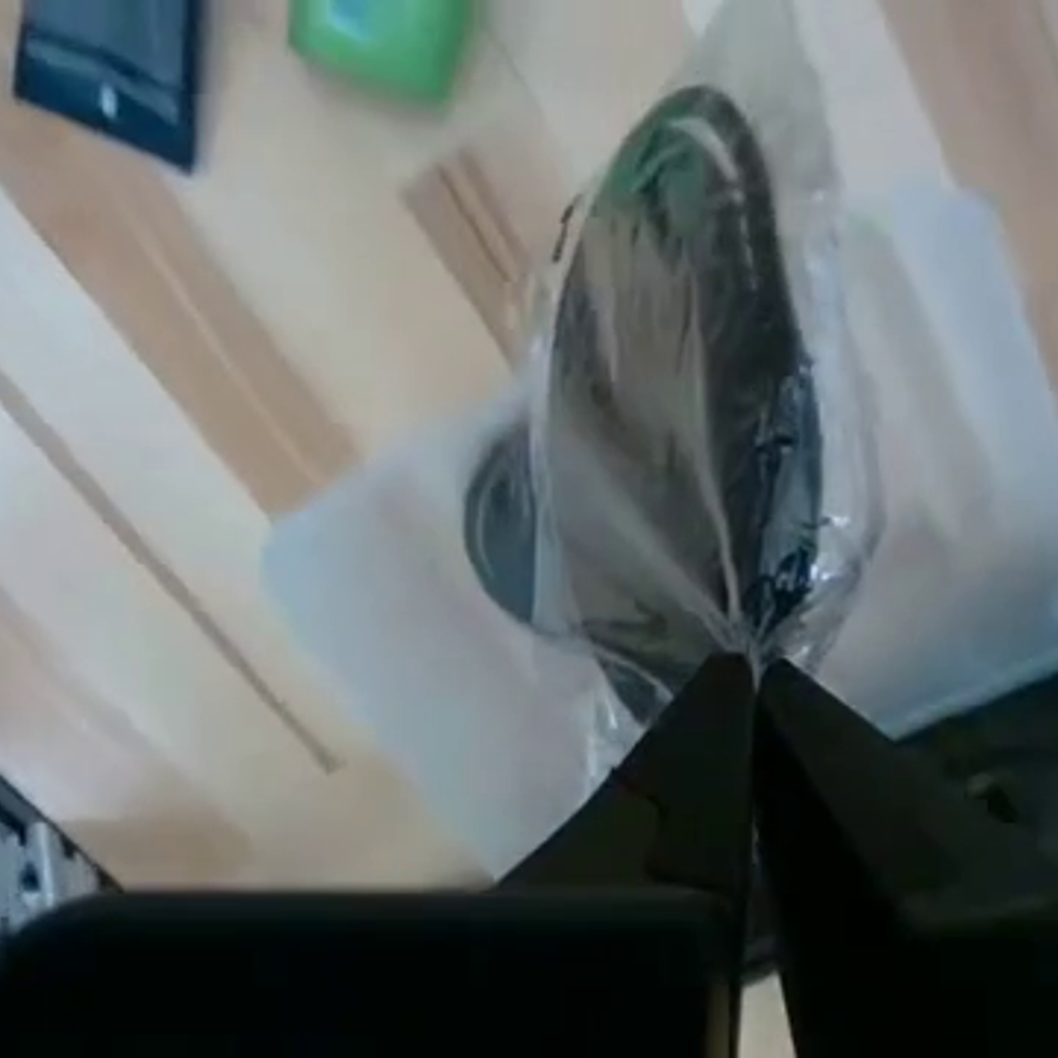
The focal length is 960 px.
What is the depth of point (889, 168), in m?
0.257
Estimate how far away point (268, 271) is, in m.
0.263
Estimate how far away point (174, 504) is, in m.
0.291
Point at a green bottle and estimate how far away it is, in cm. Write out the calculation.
Pixel: (386, 42)
Edges: (298, 51), (462, 51)
Apparent size = 462 - 298 = 164 px
True size ≈ 3.8 cm
Depth = focal length · true size / apparent size = 960 · 3.8 / 164 = 22.2 cm
